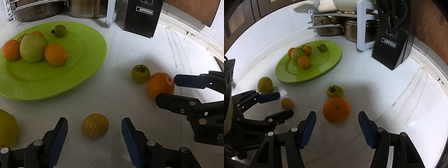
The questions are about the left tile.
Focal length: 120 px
Width of the small yellow fruit at pixel (95, 125) please. A rough figure will do.
29 mm
Which is the far one, the small yellow fruit at pixel (95, 125) or the green apple at pixel (33, 50)?
the green apple
